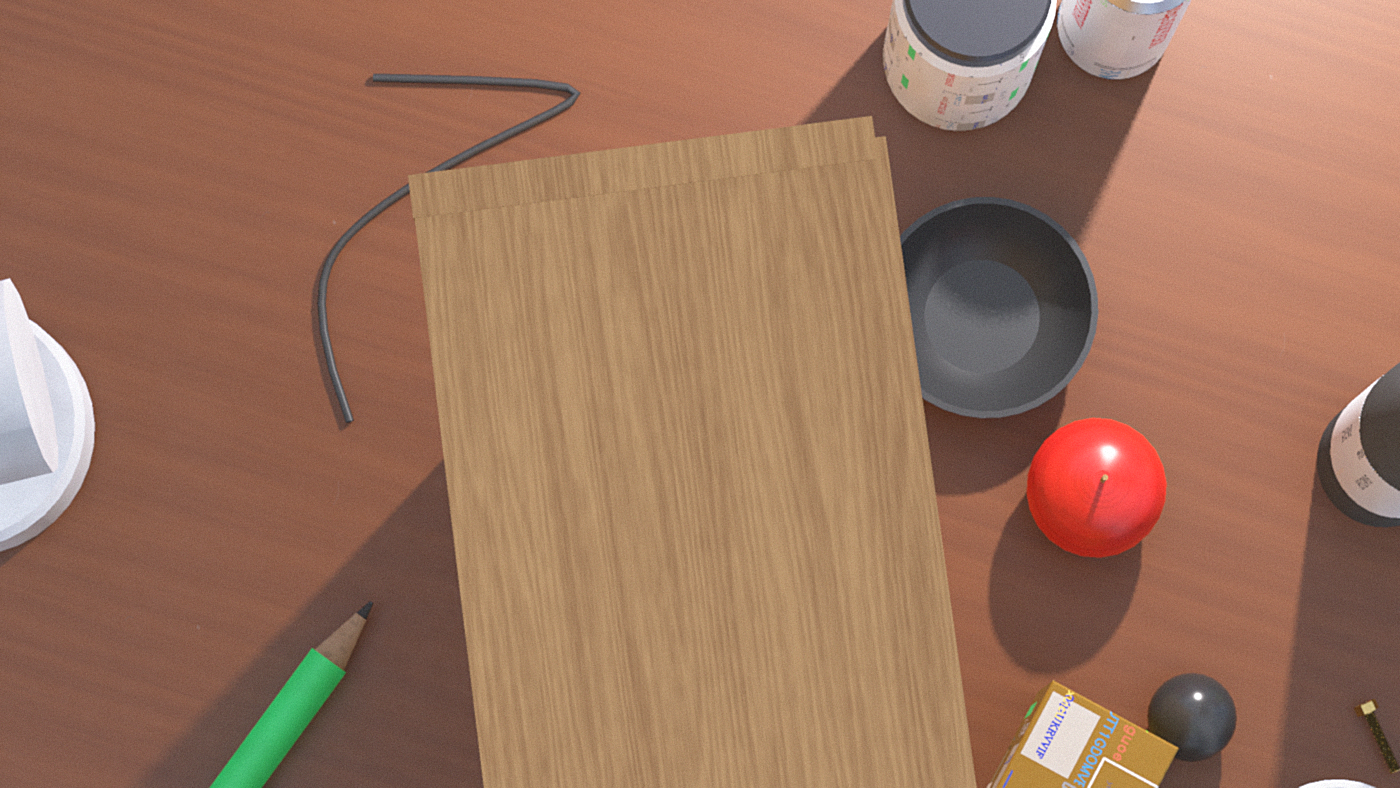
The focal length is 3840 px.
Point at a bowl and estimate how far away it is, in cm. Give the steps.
Pixel: (996, 306)
Endpoints: (988, 197), (1019, 412)
Apparent size = √((1019 − 988)² + (412 − 197)²) = 217 px
Real size ≈ 9.9 cm
Depth = focal length × real size / apparent size = 3840 × 9.9 / 217 = 175.2 cm
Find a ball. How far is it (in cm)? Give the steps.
Pixel: (1193, 716)
Endpoints: (1162, 685), (1224, 747)
Apparent size = √((1224 − 1162)² + (747 − 685)²) = 88 px
Real size ≈ 3.9 cm
Depth = focal length × real size / apparent size = 3840 × 3.9 / 88 = 170.2 cm
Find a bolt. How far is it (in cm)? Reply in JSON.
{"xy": [1377, 732], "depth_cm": 173.3}
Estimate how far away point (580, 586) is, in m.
1.221
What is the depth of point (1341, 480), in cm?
171.0
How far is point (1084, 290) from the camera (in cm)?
174.3
